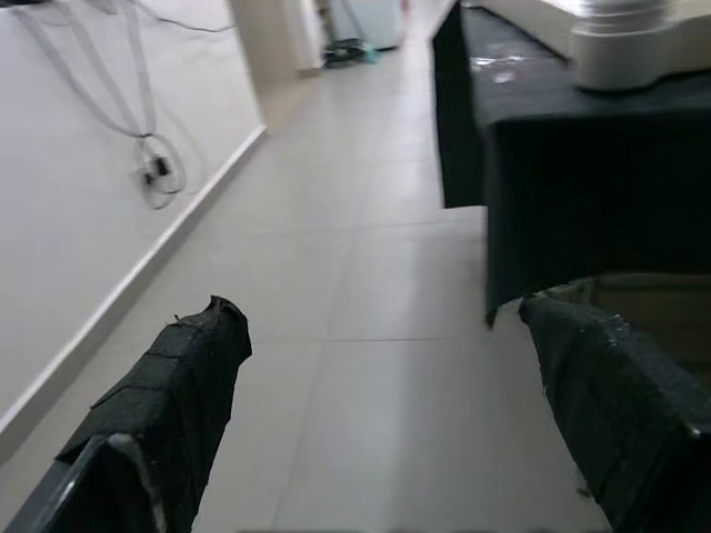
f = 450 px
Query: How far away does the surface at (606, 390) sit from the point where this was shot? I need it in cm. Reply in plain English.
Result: From the lens, the surface at (606, 390) is about 8 centimeters away.
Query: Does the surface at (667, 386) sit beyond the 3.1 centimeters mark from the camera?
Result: yes
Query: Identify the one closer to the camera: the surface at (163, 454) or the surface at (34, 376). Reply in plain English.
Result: In the depth comparison of the surface at (163, 454) and the surface at (34, 376), the closer one is the surface at (163, 454).
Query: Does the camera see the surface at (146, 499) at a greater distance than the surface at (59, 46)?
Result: no
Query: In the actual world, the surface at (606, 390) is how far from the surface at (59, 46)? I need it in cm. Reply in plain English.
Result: The distance from the surface at (606, 390) to the surface at (59, 46) is 146 centimeters.
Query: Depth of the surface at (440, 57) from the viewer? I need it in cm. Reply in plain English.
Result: From the viewpoint of this photo, the surface at (440, 57) is 100 centimeters away.
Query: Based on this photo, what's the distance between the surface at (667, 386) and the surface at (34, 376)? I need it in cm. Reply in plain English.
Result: From the surface at (667, 386) to the surface at (34, 376) it is 132 centimeters.
